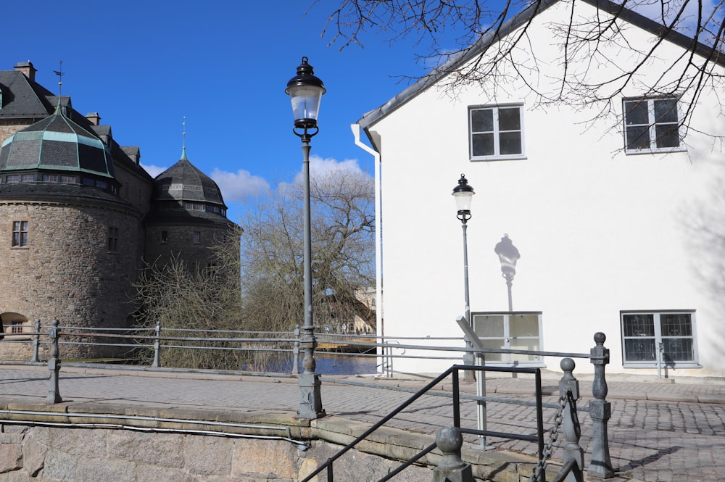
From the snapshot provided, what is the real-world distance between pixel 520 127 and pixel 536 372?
9854 millimetres

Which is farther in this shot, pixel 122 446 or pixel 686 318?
pixel 686 318

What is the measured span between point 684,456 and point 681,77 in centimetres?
340

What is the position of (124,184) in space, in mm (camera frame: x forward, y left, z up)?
(44656, 16262, 3861)

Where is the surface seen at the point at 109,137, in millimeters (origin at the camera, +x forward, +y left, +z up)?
(45906, 17786, 7277)

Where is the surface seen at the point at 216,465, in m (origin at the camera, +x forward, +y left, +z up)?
(8.05, 1.80, -2.77)

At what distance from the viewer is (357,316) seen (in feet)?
83.0

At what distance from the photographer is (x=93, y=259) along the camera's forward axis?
36.8 metres

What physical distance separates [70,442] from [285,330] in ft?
43.9

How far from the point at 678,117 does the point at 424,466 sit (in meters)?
9.91

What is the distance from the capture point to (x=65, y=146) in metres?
36.9

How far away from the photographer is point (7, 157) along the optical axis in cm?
3678

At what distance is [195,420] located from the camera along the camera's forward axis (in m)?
8.08

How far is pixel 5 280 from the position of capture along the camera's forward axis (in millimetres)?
35094

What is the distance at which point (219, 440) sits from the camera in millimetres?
8023

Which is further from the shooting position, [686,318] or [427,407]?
[686,318]

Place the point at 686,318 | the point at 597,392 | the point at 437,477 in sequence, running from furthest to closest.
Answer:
the point at 686,318, the point at 597,392, the point at 437,477

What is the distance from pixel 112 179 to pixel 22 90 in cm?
868

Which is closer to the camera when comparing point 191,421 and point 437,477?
point 437,477

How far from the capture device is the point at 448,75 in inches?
480

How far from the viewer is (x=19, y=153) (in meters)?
36.5

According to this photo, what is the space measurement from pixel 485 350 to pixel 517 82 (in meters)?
9.42

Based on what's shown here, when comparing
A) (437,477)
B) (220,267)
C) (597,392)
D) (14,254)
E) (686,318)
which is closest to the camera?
(437,477)
